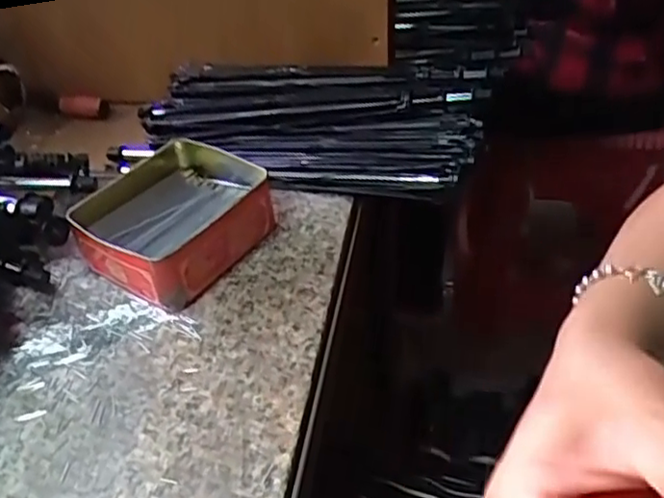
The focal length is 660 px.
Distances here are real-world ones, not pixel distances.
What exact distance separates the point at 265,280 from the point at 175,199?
10.0 centimetres

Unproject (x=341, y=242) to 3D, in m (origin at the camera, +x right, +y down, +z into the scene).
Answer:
(0.007, -0.005, 0.494)

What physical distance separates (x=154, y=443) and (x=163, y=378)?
4.6 cm

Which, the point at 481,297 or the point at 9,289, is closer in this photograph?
the point at 9,289

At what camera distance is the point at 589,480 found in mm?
204

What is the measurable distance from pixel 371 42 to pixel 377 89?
4.03 inches

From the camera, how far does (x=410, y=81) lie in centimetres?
56.4

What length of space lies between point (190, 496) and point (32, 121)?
0.502 m

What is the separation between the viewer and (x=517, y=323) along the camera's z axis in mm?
1595

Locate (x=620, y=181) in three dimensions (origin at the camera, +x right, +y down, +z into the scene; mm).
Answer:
(550, -130, 1268)

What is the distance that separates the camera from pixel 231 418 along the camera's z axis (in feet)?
1.259

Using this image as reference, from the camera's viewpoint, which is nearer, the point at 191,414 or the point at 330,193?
the point at 191,414

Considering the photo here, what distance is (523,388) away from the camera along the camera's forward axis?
1.292m

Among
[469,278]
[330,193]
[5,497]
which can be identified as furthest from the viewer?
[469,278]

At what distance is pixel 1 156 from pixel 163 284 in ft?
0.489

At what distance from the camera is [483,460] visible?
3.727 feet

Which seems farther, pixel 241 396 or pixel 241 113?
pixel 241 113

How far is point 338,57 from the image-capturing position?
0.675 meters

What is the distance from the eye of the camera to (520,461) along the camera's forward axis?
0.215 metres

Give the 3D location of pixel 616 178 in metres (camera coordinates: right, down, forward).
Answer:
(0.531, -0.132, 1.240)

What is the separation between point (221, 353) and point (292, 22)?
39.0 centimetres

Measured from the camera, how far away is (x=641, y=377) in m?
0.217

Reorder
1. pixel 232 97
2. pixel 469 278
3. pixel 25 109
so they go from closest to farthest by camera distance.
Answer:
pixel 232 97 < pixel 25 109 < pixel 469 278
